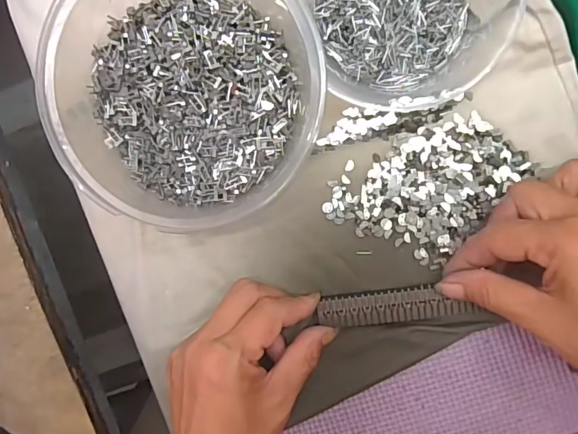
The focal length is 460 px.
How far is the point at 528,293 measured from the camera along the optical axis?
0.24m

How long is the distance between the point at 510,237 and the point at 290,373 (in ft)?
0.45

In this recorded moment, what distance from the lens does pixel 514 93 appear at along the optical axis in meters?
0.28

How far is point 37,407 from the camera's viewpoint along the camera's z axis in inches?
11.00

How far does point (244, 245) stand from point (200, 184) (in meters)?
0.06

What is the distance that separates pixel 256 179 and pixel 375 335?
0.411 ft

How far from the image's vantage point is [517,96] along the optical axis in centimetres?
27.9

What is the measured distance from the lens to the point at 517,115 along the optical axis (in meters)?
0.28

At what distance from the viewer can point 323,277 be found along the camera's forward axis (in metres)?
0.29

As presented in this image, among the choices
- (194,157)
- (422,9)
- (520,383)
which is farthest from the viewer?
(520,383)

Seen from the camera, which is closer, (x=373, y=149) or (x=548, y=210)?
(x=548, y=210)

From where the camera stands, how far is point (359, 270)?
0.29 meters

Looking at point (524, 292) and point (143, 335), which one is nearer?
point (524, 292)

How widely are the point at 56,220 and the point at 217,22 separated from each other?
0.686 ft

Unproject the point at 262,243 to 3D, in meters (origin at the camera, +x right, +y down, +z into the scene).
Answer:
(-0.017, 0.017, 0.292)

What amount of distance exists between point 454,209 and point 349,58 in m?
0.11

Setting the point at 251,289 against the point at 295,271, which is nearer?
the point at 251,289

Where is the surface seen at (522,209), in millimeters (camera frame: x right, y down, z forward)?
(125, -5, 256)

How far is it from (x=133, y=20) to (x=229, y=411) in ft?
0.70

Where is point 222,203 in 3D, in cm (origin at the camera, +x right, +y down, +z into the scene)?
(-3.5, -0.7, 24.2)

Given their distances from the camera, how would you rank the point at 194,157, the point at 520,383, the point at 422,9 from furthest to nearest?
the point at 520,383
the point at 422,9
the point at 194,157

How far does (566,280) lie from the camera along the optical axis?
217mm

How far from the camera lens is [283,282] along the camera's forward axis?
11.59 inches
